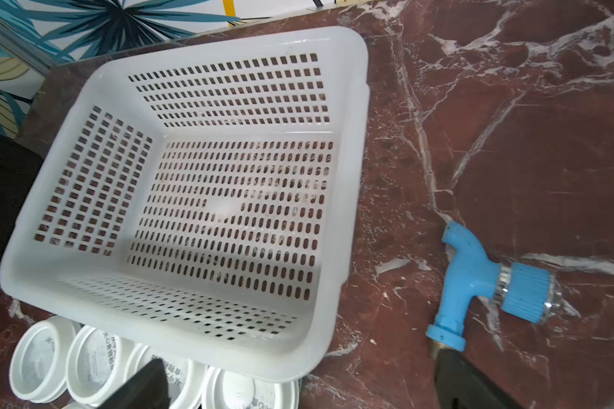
How far is the blue nozzle at pixel column 465, row 275 from where the picture was taken? No need to be exact. I'd estimate 22 cm.
With respect to the gripper, is the blue nozzle at pixel column 465, row 275 located on the left or on the right? Looks like right.
